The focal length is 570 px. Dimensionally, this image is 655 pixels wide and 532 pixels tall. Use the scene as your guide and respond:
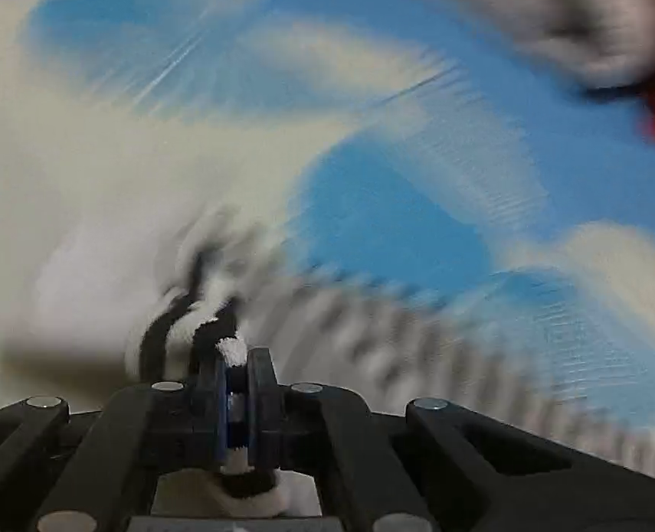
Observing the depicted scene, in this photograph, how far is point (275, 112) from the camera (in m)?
0.315

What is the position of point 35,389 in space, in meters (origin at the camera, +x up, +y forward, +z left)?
(-0.044, 0.175, 0.098)

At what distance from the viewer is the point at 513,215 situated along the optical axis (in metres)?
0.320

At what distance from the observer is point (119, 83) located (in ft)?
0.972

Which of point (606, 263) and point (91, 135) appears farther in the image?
point (606, 263)

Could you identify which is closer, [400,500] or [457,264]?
[400,500]

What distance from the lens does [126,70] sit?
30.5cm

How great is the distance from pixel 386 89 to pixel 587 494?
0.338 metres

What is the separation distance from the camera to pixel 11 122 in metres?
0.253

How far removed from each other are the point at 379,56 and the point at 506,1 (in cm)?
29.5

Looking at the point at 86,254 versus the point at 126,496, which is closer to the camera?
the point at 126,496

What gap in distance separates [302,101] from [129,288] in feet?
0.585

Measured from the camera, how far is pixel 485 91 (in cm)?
42.6

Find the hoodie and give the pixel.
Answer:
(180, 326)

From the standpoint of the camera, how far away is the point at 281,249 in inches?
9.52

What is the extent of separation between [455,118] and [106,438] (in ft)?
1.126

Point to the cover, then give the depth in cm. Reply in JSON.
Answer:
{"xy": [410, 188], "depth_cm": 30.3}

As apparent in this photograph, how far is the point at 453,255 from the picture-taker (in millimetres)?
276

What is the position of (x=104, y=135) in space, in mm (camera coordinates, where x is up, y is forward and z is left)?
(65, 264, 110)
